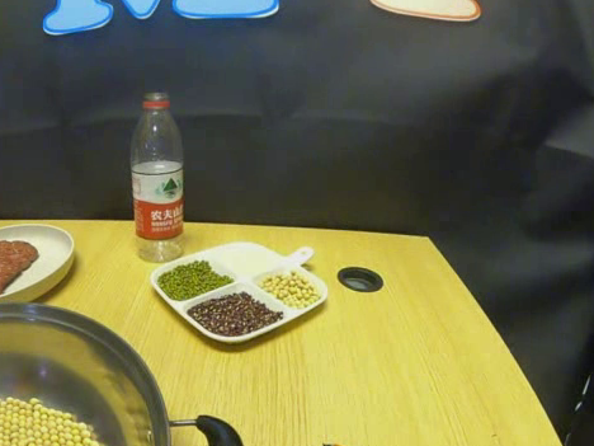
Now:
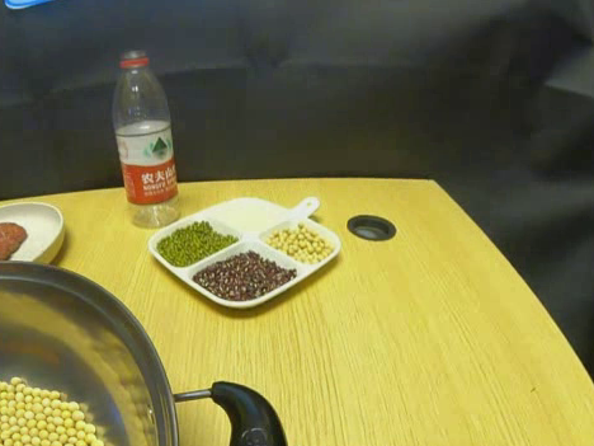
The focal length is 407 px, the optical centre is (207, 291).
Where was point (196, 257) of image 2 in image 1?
[192, 293]
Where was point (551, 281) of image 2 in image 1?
[533, 339]
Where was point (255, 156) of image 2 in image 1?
[260, 202]
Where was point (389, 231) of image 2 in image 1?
[376, 284]
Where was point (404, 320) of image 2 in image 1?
[378, 365]
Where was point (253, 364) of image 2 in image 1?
[233, 394]
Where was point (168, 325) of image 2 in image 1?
[160, 353]
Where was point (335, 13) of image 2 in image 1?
[350, 69]
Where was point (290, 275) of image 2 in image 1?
[277, 316]
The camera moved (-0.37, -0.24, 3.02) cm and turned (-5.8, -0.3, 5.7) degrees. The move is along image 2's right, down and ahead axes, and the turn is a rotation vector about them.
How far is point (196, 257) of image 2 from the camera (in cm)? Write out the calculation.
Same point in image 1: (192, 293)
Lens distortion: small
With the camera's turn undone = (192, 293) rotated by (5.8, 0.3, -5.7) degrees = (192, 253)
Parallax in x = 192 - 196 = -4 px, too small to triangulate
Depth ≈ 38.2 cm
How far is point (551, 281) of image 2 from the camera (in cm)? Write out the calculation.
Same point in image 1: (533, 339)
Lens distortion: too large to triangulate
Depth ≈ 49.4 cm
